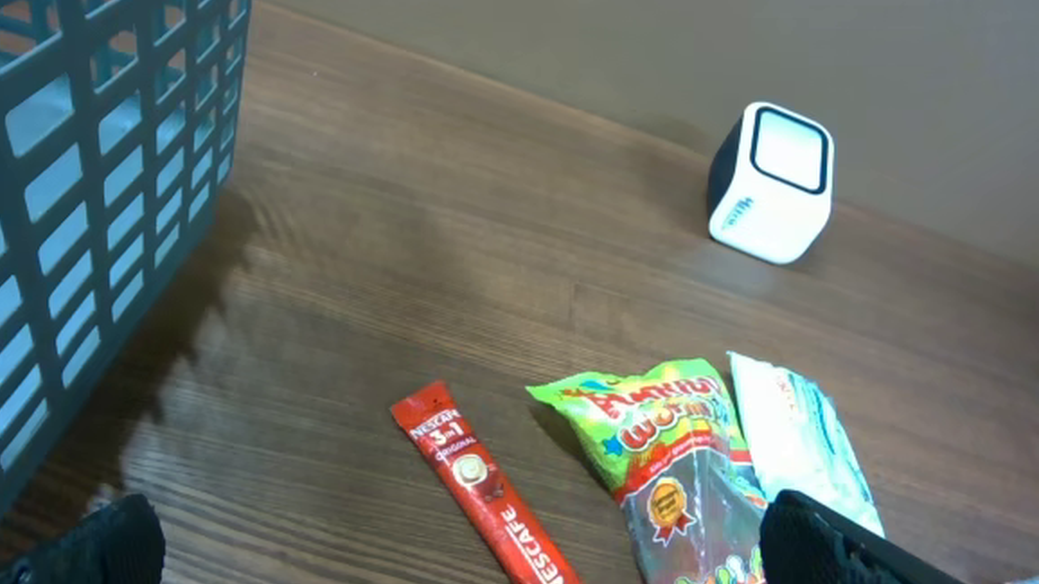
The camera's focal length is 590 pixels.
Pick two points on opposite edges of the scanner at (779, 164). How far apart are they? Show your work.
Physical span ≈ 14.0 cm
Opposite edges: (746, 254), (799, 114)
Span in the image = √((799 - 746)² + (254 - 114)²) = 150 px
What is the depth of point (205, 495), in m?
0.27
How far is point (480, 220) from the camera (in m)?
0.45
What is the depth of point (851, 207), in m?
0.65
